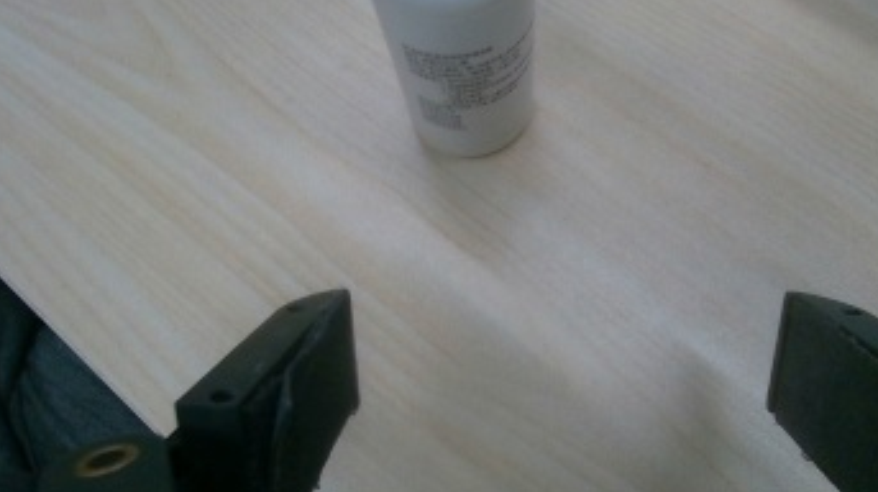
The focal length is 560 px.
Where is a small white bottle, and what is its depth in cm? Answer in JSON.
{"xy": [464, 57], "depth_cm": 9.9}
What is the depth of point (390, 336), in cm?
12.1
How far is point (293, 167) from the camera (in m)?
0.134
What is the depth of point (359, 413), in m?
0.116
